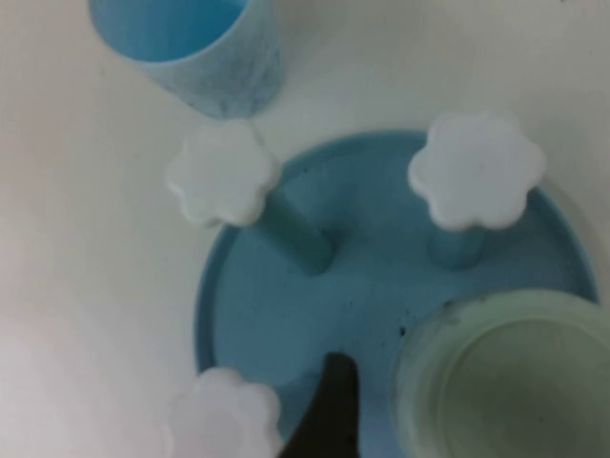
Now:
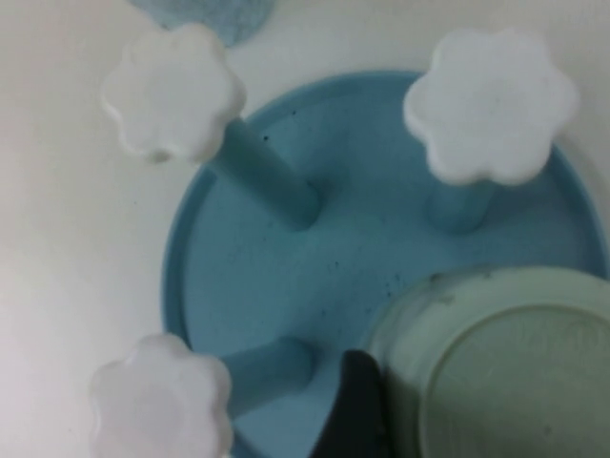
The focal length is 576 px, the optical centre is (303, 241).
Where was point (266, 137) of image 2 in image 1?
[283, 194]
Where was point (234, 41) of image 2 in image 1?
[252, 112]
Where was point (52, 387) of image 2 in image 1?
[98, 431]
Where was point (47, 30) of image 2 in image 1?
[82, 108]
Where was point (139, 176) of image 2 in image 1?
[170, 234]
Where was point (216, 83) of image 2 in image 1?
[258, 163]
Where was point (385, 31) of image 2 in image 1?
[382, 96]
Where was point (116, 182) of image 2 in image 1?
[150, 240]
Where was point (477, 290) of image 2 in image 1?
[476, 316]
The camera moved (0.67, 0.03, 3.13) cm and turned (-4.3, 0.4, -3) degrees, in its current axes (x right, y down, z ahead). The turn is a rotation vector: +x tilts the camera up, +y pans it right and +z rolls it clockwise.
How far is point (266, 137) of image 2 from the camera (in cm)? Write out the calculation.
Match in image 1: (283, 194)
Lens distortion: small
Corrected for the turn = (283, 194) rotated by (4.3, -0.4, 3) degrees = (282, 149)
Disparity in x = 282 - 266 = 16 px
Pixels from centre = 282 - 303 = -21 px
Depth = (focal length * move right - pixels from centre * move ahead) / disparity = (576 * 0.67 - (-21) * 3.13) / 16 = (385.92 - (-65.73)) / 16 = 451.65 / 16 = 28.2 cm
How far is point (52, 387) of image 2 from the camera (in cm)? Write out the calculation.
Match in image 1: (98, 431)
Lens distortion: small
Corrected for the turn = (98, 431) rotated by (4.3, -0.4, 3) degrees = (89, 374)
Disparity in x = 89 - 52 = 37 px
Pixels from centre = 89 - 303 = -214 px
Depth = (focal length * move right - pixels from centre * move ahead) / disparity = (576 * 0.67 - (-214) * 3.13) / 37 = (385.92 - (-669.82)) / 37 = 1055.74 / 37 = 28.5 cm
